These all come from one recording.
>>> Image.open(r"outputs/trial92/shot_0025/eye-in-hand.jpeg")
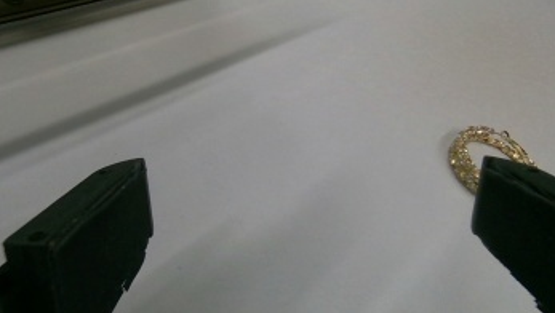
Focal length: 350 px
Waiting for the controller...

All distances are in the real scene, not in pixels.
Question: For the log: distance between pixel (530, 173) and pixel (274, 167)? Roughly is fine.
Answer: 10 centimeters

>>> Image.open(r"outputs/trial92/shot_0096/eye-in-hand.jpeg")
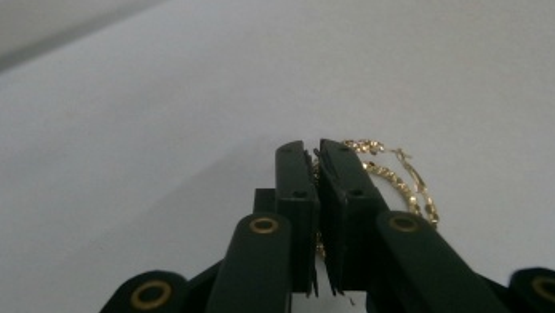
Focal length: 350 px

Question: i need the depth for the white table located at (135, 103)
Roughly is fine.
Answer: 14 centimeters

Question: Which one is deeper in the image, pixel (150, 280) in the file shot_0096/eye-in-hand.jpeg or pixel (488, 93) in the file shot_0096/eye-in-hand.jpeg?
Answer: pixel (488, 93) in the file shot_0096/eye-in-hand.jpeg

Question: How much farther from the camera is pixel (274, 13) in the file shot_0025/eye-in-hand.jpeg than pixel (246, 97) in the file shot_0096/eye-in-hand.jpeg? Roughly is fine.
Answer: 9 centimeters

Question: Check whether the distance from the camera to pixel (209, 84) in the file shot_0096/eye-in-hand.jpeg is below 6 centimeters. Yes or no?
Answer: no

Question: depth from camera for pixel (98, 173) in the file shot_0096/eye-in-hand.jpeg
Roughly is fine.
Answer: 12 centimeters

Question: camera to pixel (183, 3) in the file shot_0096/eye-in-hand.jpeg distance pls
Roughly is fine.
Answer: 16 centimeters

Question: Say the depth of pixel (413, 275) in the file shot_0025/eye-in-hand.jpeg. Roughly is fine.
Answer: 14 centimeters

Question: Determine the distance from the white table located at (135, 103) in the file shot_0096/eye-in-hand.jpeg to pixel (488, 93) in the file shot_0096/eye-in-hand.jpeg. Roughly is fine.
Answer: 16 centimeters

